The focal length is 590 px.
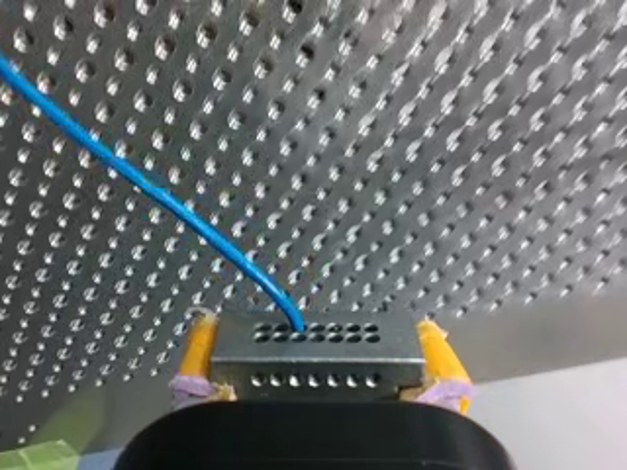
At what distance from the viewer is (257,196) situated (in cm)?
31.2

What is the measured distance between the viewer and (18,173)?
0.310m

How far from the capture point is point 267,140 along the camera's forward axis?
29.4 centimetres

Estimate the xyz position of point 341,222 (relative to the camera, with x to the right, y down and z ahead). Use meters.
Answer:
(0.015, -0.007, 0.321)

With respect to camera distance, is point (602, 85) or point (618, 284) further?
point (618, 284)

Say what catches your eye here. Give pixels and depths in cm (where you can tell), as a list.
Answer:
- blue cable [126, 169]
- connector [316, 376]: 12.0 cm

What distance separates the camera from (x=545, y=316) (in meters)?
0.357

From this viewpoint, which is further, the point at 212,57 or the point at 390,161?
the point at 390,161

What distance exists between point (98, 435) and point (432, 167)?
306 mm

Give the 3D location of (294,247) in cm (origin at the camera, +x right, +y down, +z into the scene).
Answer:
(-1.0, 0.7, 33.0)

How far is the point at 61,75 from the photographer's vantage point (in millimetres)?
277

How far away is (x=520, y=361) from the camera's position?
1.242ft

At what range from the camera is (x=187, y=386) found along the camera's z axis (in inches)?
4.63

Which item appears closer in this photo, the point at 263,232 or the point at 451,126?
the point at 451,126

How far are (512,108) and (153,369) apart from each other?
0.890 feet

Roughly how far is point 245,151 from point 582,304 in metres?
0.218

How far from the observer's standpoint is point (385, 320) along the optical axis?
127 millimetres

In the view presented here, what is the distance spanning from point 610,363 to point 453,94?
229 mm
